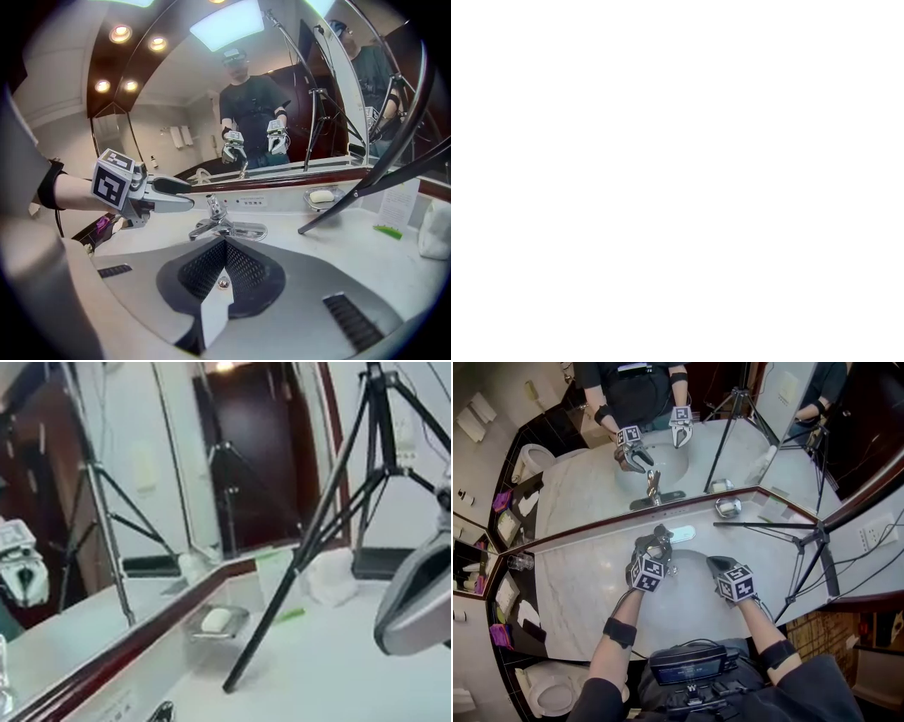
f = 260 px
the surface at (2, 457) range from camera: 121.6 cm
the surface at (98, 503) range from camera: 54.5 cm
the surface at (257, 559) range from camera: 55.8 cm
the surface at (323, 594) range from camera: 61.2 cm
